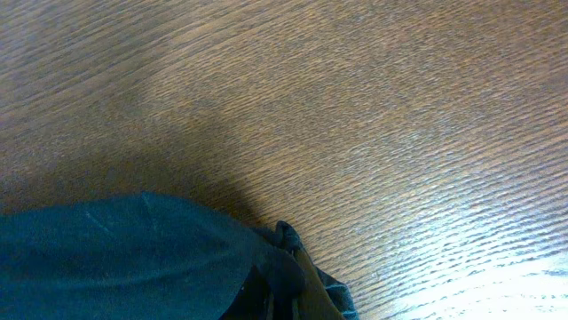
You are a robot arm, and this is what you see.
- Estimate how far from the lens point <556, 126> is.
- 13.0 centimeters
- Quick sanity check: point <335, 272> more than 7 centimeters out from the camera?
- Yep
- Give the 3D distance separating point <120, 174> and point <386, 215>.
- 13.2 centimeters
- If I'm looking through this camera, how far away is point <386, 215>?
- 13.3 centimeters
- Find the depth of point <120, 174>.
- 14.5 centimeters
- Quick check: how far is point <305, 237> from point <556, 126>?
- 12.6 centimeters
